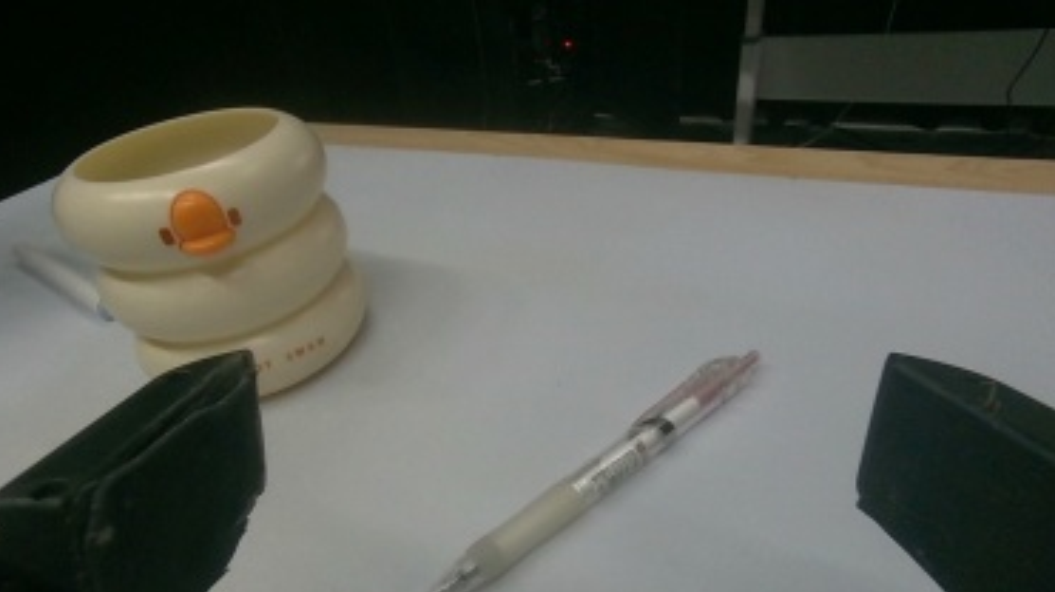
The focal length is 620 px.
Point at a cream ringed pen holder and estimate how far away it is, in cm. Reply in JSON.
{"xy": [194, 206], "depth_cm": 20.5}
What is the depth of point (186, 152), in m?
0.275
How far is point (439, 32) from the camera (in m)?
1.510
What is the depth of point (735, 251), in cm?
30.9
